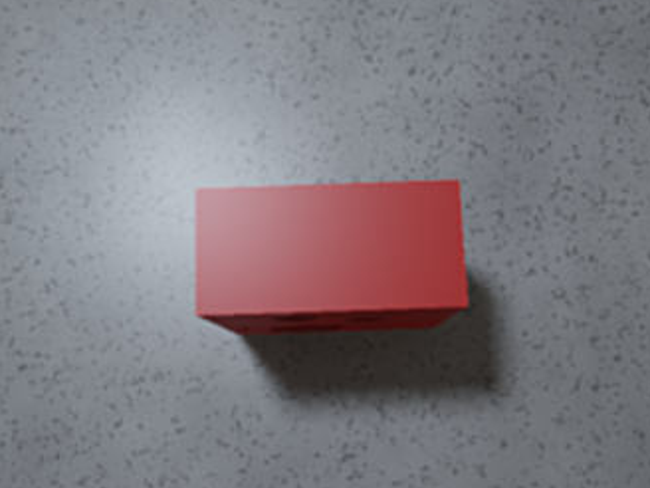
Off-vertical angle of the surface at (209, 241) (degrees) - 90 deg
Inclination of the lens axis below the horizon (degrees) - 78 deg
